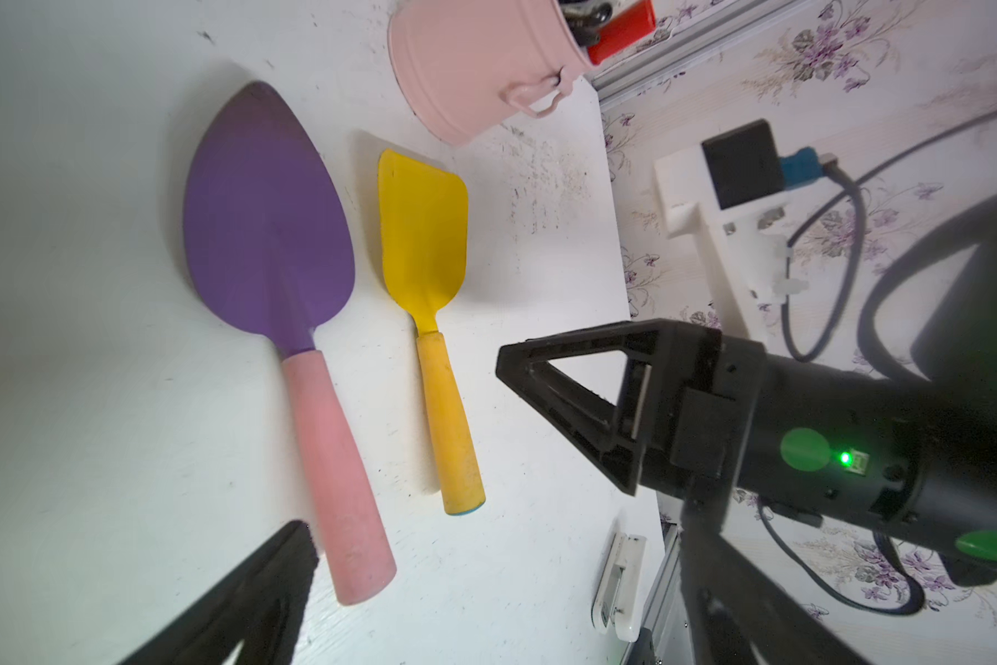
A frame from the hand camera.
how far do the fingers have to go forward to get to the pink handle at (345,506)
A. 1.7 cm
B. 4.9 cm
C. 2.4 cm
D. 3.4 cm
B
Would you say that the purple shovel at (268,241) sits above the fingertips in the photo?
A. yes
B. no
A
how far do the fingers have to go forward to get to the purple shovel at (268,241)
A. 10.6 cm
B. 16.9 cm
A
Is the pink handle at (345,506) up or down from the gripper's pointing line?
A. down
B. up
A
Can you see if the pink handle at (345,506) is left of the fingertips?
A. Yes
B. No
A
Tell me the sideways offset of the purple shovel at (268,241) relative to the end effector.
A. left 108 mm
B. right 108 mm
A
